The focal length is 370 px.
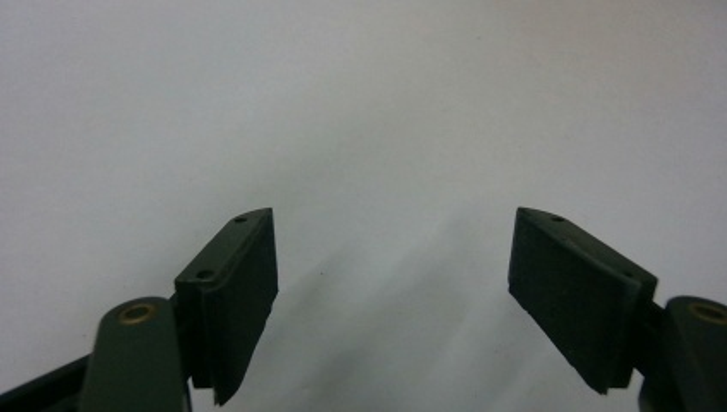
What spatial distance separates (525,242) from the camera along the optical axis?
0.299ft

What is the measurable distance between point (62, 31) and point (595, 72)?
0.867ft

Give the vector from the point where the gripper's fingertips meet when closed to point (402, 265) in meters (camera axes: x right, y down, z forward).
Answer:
(0.003, 0.014, 0.016)

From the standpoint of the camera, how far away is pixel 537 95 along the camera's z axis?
16.9 centimetres

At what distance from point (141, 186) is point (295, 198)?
60mm

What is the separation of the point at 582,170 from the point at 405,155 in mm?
72

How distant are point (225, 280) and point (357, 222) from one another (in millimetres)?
74

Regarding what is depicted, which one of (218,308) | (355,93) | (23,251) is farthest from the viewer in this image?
(355,93)

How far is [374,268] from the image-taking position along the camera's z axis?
12.7 cm

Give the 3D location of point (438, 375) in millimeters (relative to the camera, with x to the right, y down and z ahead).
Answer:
(23, 51, 112)

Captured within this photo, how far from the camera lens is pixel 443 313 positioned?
12.1 cm

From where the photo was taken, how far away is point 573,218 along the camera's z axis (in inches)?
5.46

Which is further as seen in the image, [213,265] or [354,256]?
[354,256]

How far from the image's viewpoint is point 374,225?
13.5 centimetres

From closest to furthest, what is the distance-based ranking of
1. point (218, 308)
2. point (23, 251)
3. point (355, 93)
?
point (218, 308), point (23, 251), point (355, 93)

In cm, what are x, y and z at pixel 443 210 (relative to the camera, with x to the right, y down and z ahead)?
(3.0, 0.2, 13.9)

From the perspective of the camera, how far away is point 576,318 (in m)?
0.076

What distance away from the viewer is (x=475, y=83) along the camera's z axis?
172 mm

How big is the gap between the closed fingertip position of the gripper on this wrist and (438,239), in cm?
2.7

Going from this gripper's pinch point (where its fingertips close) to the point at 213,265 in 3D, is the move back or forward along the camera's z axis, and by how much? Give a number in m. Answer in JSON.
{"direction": "back", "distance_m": 0.042}

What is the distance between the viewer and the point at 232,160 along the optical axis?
0.487 feet

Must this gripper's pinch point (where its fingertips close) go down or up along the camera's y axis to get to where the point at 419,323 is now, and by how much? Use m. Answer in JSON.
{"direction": "down", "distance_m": 0.031}

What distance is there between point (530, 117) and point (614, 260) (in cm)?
10.7

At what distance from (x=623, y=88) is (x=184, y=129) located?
0.199 meters

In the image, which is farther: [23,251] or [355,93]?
[355,93]

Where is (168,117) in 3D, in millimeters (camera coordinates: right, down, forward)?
(-83, -38, 159)

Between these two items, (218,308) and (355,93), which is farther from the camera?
(355,93)
